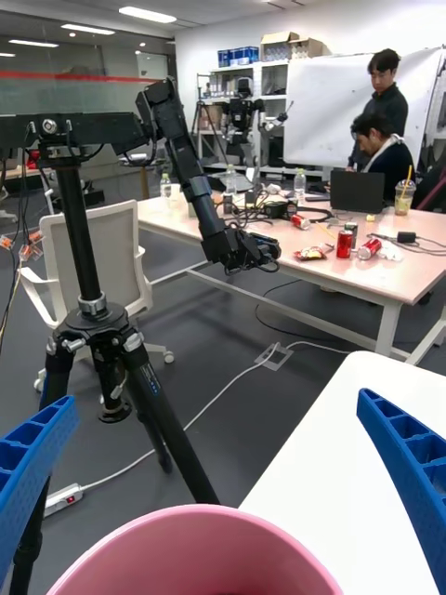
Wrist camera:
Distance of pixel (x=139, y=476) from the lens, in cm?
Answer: It's about 140.6 cm away.
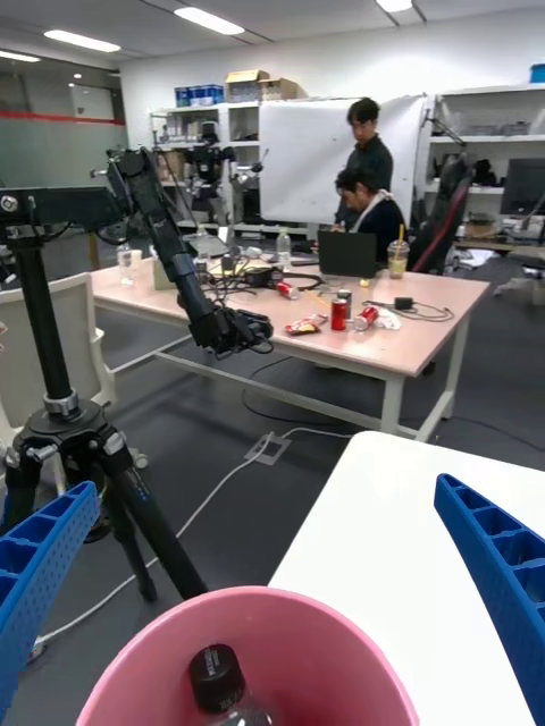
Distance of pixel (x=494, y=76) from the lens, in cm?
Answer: It's about 526.3 cm away.
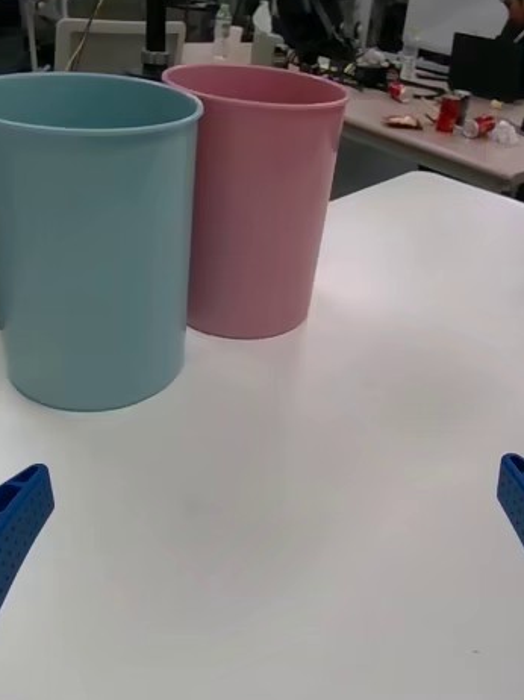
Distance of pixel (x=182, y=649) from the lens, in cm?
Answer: It's about 32.9 cm away.
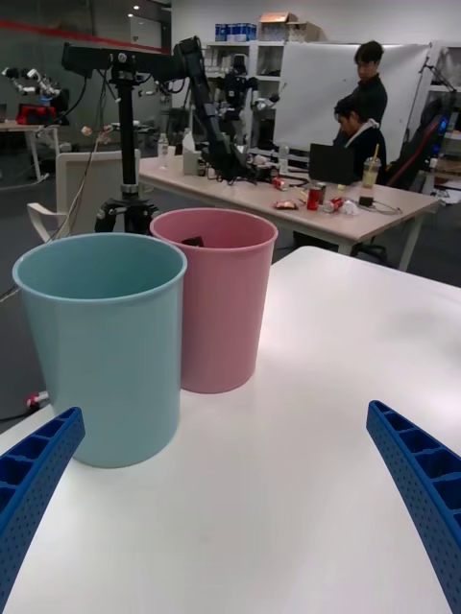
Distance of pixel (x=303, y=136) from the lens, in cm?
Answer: It's about 611.5 cm away.
